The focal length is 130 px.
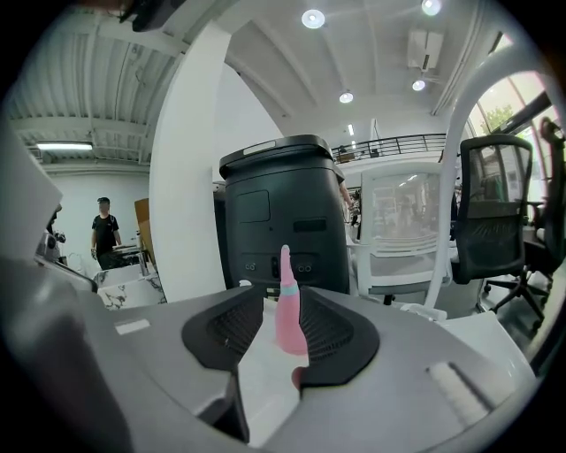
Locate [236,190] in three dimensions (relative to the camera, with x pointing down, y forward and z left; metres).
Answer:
(-0.137, 0.556, 0.209)

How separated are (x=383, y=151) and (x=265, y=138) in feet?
14.921

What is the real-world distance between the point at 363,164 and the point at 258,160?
5.443 meters

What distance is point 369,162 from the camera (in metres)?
4.355

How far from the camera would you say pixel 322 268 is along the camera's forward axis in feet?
1.562

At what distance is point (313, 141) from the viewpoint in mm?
415

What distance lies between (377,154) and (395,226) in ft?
18.583

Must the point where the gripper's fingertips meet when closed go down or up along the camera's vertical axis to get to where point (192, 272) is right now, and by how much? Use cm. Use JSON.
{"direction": "down", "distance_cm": 14.0}

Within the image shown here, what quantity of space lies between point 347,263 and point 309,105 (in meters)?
5.917

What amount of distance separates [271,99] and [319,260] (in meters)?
5.596

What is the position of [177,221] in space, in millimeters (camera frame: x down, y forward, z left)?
(-2, 405, 386)

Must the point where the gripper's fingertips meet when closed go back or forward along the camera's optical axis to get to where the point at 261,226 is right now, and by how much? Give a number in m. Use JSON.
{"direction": "forward", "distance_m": 0.413}

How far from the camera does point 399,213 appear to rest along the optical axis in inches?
17.29

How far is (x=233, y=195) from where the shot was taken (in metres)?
0.564

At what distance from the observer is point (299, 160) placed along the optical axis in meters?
0.477

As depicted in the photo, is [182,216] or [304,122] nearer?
[182,216]

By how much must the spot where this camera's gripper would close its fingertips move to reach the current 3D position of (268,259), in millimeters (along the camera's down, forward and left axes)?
(97, 411, 57)

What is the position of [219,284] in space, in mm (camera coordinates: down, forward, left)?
(281, 534, 291)

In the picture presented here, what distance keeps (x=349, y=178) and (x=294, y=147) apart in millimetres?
5339

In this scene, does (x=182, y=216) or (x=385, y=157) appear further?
(x=385, y=157)

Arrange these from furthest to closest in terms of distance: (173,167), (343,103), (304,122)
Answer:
(304,122)
(343,103)
(173,167)

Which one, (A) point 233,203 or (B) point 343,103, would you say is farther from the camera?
(B) point 343,103

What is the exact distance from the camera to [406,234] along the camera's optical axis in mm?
457

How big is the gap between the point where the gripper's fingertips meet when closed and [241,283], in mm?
244

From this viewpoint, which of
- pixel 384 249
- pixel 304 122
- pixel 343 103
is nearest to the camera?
pixel 384 249

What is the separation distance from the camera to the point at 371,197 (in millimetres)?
457

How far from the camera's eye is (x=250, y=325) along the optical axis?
92mm
